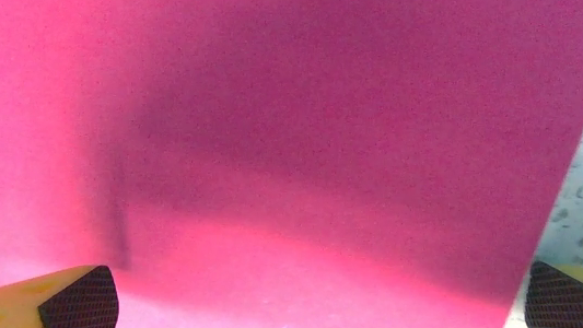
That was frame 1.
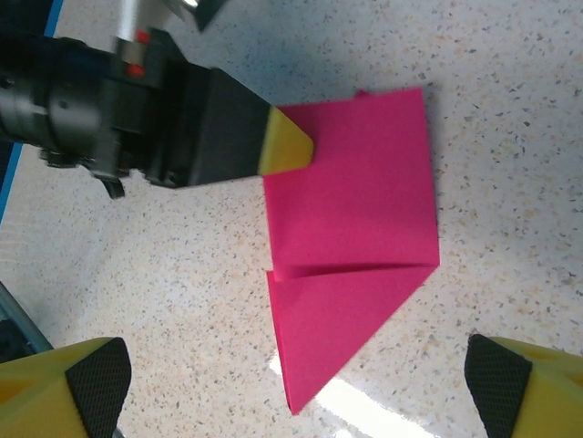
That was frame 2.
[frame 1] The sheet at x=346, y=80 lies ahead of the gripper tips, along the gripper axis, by 1.5 centimetres.
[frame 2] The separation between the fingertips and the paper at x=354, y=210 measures 12.7 centimetres.
